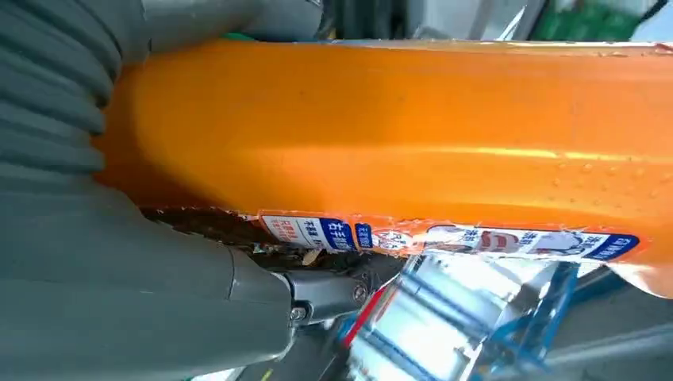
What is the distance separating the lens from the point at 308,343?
0.962m

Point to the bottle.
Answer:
(398, 128)
